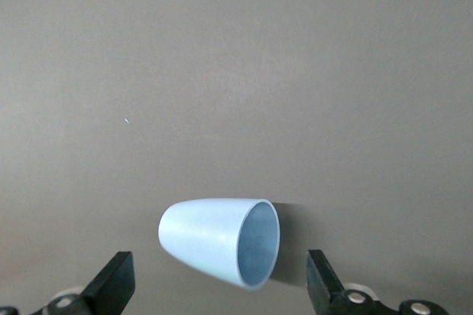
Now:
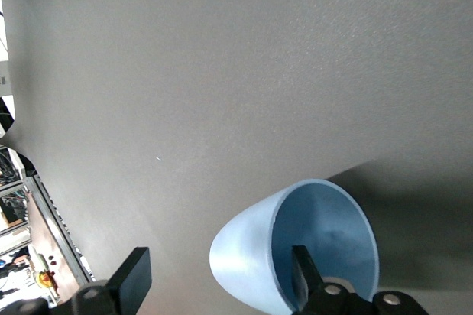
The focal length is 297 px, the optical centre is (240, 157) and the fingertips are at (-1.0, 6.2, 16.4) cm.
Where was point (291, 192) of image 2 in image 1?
[255, 204]
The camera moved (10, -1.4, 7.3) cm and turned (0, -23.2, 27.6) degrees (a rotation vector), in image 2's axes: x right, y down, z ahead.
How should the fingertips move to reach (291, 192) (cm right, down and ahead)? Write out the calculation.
Match in image 1: (255, 204)
Lens distortion: small
With the camera's turn undone = (255, 204) rotated by (0, 23.2, -27.6) degrees = (404, 165)
Parallax in x = 404 − 291 = 113 px
Pixels from centre = 404 − 240 = 164 px
Depth = (focal length × move right − pixels from centre × move ahead) ÷ parallax = (297 × 10 − 164 × 7.3) ÷ 113 = (2970 − 1197.2) ÷ 113 = 1772.8 ÷ 113 = 15.7 cm
Right of the camera = (x − centre x) × depth ÷ focal length = (291 − 240) × 15.7 ÷ 297 = 2.7 cm
Down from the camera = (y − centre y) × depth ÷ focal length = (192 − 157) × 15.7 ÷ 297 = 1.9 cm
From the fingertips = (right, down, depth) − fingertips = (2.7, 1.9, 15.7) − (-1.0, 6.2, 16.4) = (3.7, -4.3, -0.7) cm
If I closed now, would that point be between the fingertips? no
